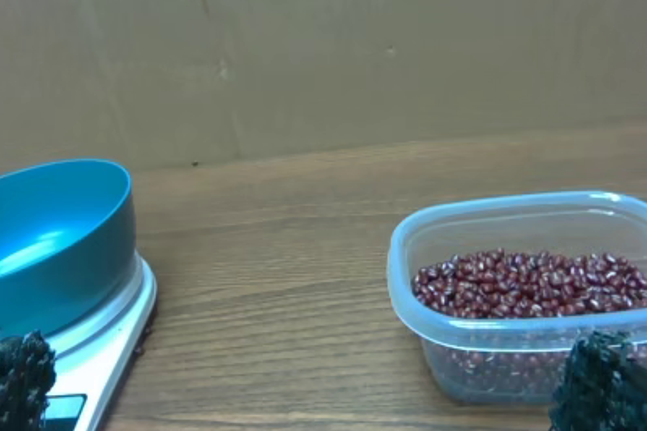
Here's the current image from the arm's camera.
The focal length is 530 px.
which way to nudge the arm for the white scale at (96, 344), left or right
Left
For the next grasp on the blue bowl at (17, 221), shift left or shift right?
Left
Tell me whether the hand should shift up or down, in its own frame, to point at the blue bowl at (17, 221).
Down
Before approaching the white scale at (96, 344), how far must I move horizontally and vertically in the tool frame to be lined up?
0.143 metres to the left; 0.176 metres down
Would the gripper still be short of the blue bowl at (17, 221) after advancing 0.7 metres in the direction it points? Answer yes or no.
No
